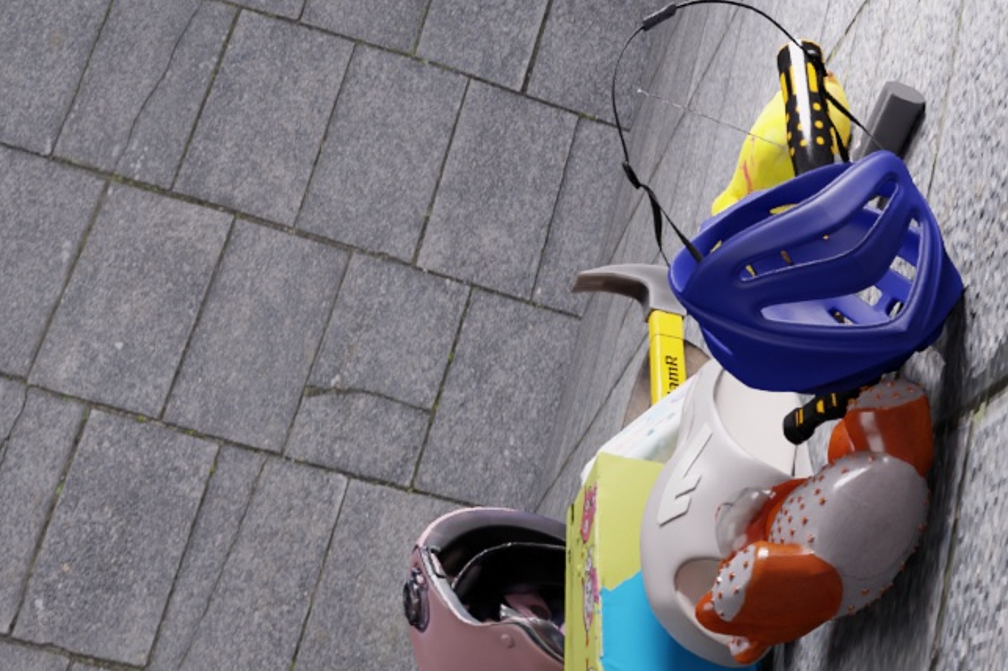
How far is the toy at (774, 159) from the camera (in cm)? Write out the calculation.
Opposite edges: (710, 209), (857, 127)
True size ≈ 13.9 cm
Size in pixels = sqrt((857 - 710)^2 + (209 - 127)^2) = 168 px
Focal length ≈ 1440 px
Distance = focal length * true size / size in pixels = 1440 * 13.9 / 168 = 119.1 cm
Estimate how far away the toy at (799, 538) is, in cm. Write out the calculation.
Opposite edges: (699, 626), (932, 426)
True size ≈ 16.7 cm
Size in pixels = sqrt((932 - 699)^2 + (626 - 426)^2) = 307 px
Distance = focal length * true size / size in pixels = 1440 * 16.7 / 307 = 78.3 cm
